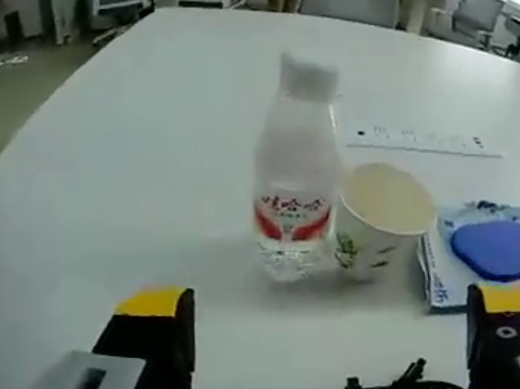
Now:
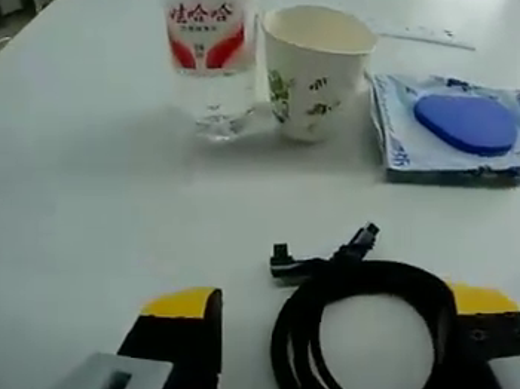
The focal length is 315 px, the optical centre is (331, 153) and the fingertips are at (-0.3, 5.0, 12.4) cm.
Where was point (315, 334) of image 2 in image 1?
out of view
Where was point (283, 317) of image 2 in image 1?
out of view
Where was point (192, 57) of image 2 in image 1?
[279, 231]
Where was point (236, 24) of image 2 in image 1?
[324, 211]
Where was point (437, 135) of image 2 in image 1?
[469, 266]
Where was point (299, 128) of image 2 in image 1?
[359, 272]
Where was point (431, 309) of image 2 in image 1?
out of view
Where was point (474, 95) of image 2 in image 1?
[501, 217]
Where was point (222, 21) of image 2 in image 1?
[313, 211]
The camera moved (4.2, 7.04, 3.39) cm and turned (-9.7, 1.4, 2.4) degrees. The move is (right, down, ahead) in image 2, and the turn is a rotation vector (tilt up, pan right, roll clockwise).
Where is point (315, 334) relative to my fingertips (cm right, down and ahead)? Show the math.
In image 1: out of view, so can't triangulate
Estimated depth ~ 13.0 cm
Right of the camera ~ -0.7 cm
Down from the camera ~ 8.5 cm
From the fingertips = (right, down, depth) - fingertips = (-0.7, 8.5, 13.0) - (-0.3, 5.0, 12.4) = (-0.4, 3.5, 0.6) cm
Between the fingers? no
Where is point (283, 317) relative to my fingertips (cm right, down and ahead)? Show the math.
In image 1: out of view, so can't triangulate
Estimated depth ~ 13.2 cm
Right of the camera ~ -2.3 cm
Down from the camera ~ 7.7 cm
From the fingertips = (right, down, depth) - fingertips = (-2.3, 7.7, 13.2) - (-0.3, 5.0, 12.4) = (-2.0, 2.7, 0.8) cm
Between the fingers? no
